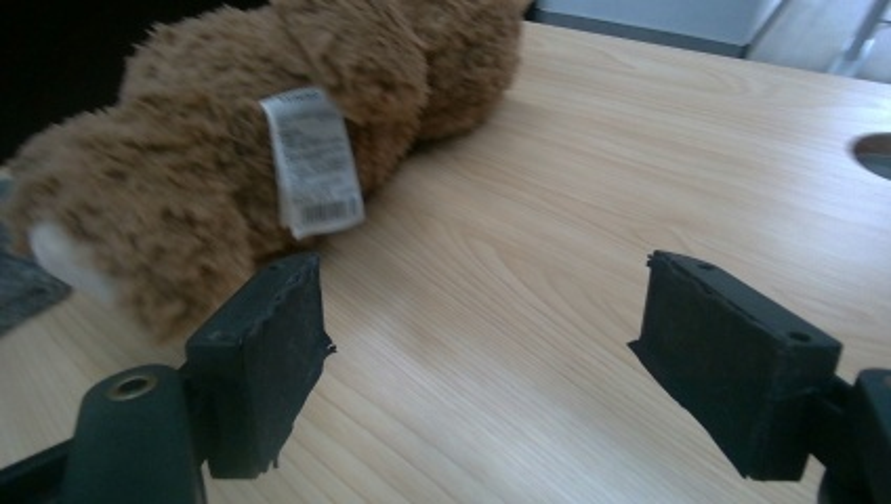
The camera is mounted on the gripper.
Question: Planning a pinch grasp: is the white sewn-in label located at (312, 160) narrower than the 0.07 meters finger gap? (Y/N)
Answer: Y

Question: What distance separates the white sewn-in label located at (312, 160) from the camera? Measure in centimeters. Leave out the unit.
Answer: 20.8

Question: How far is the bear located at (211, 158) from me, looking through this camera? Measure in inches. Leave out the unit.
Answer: 7.7

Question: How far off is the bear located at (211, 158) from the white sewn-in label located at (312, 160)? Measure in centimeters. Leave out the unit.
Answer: 4.2

